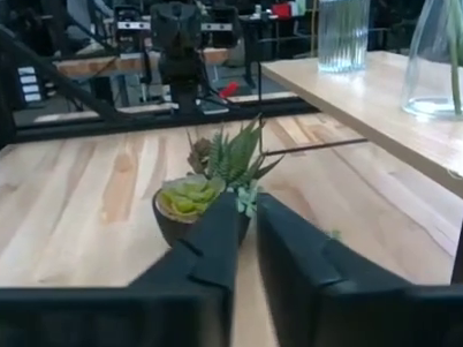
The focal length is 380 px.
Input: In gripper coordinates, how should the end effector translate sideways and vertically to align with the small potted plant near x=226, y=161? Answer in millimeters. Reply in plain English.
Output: Aligning the claw with the small potted plant near x=226, y=161 in the end effector's frame takes 3 mm left and 86 mm down.
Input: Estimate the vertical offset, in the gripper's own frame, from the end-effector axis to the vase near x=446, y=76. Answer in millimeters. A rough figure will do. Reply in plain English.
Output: In the tool frame, the up-or-down offset from the tool line to the vase near x=446, y=76 is 9 mm up.
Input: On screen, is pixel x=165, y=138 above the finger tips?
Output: Yes.
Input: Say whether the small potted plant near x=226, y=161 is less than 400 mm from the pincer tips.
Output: Yes.
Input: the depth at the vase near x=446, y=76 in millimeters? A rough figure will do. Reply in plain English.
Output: The estimated depth of the vase near x=446, y=76 from the camera is 276 mm.
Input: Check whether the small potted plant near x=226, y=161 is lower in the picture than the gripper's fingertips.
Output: No.
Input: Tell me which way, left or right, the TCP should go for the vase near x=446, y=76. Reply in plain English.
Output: To center on the vase near x=446, y=76, the arm must translate right.
